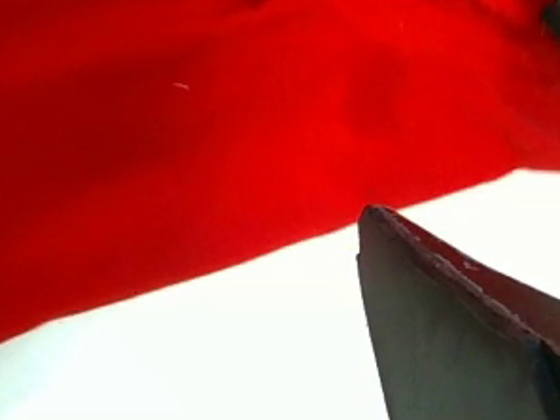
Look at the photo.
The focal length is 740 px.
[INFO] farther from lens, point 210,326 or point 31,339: Point 210,326.
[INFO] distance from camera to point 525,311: 9.7 cm.
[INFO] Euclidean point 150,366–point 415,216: 13.9 cm.
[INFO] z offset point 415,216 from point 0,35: 16.3 cm.
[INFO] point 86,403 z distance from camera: 22.5 cm.
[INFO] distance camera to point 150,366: 24.0 cm.
